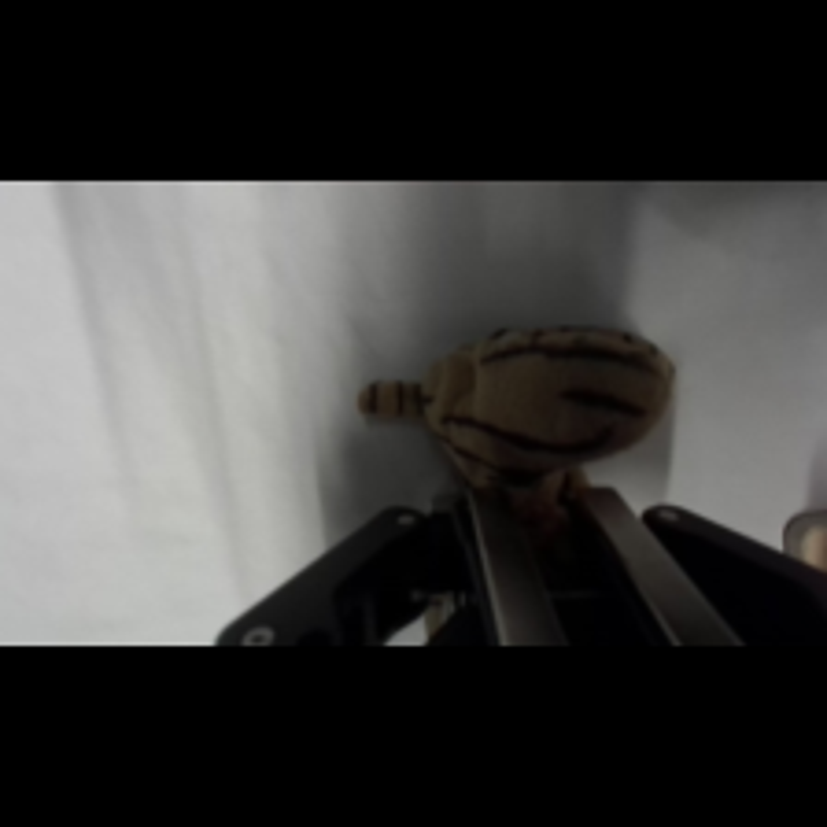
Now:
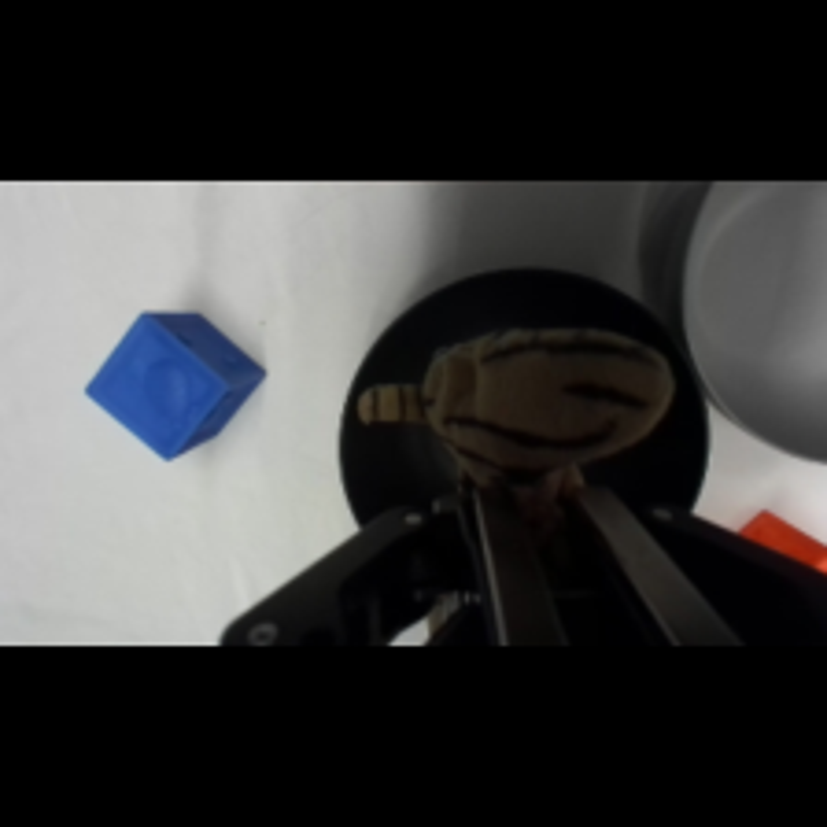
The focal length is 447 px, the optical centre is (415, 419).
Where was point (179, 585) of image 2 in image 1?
[250, 393]
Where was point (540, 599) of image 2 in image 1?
on the gripper
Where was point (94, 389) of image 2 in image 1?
out of view
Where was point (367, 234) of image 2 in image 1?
out of view
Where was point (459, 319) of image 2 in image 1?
out of view
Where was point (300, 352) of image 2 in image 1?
out of view
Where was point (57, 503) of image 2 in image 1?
[7, 266]
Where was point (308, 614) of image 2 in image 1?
on the gripper
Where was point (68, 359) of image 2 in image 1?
out of view
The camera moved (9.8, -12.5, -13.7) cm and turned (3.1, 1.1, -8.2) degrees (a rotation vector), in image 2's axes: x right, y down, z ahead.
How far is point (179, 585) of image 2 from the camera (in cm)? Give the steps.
In image 1: (250, 393)
Lens distortion: small
Corrected for the turn = (250, 393) rotated by (-3.1, -1.1, 8.2) degrees = (244, 393)
Disparity in y = 393 - 585 = -192 px
Pixels from centre = 393 - 419 = -26 px
Depth = (focal length · move down - pixels from centre · move ahead) / disparity = (447 · (-12.5) - (-26) · (-13.7)) / (-192) = (-5587.5 - 356.2) / (-192) = -5943.7 / (-192) = 31.0 cm
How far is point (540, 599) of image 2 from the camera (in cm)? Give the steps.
In image 1: it moves with the camera, so can't triangulate
Estimated depth ≈ 7.8 cm
